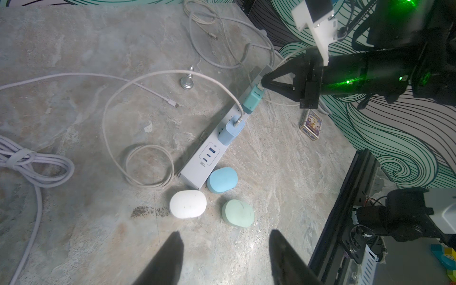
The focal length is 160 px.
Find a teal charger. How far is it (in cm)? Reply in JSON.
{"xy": [222, 180], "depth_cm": 29.4}
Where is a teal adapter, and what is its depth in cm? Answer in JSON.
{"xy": [252, 100], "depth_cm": 32.8}
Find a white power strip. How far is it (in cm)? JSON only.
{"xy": [195, 172], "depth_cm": 27.3}
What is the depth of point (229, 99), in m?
0.417
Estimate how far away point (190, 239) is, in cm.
26.2
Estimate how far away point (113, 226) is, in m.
0.230
